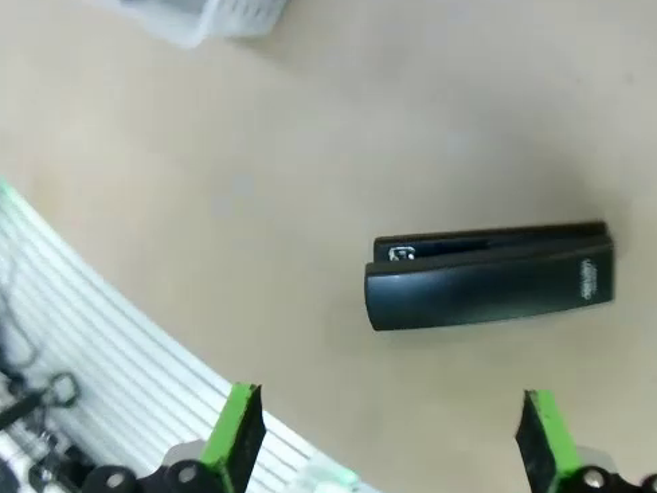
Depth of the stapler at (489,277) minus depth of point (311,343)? -9.5 centimeters.
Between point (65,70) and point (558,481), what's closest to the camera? Point (558,481).
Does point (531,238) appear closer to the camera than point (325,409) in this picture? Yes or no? Yes.
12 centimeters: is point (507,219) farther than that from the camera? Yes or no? Yes.
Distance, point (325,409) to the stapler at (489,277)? 15.6 centimeters.
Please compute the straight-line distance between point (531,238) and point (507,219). 1.5 centimeters.
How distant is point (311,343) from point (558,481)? 20.0 centimeters.
